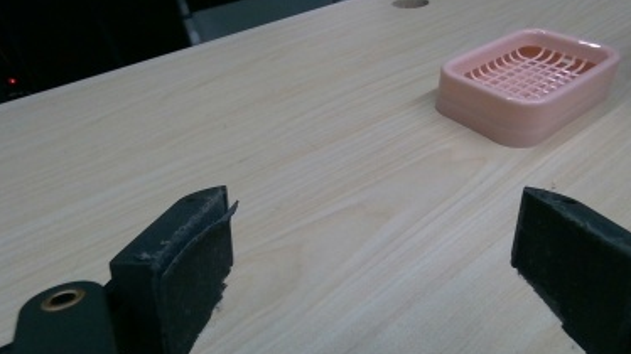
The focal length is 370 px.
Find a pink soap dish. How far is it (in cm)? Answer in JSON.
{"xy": [530, 80], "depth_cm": 28.5}
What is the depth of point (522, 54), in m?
0.315
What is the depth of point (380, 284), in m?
0.183
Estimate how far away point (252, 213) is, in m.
0.226
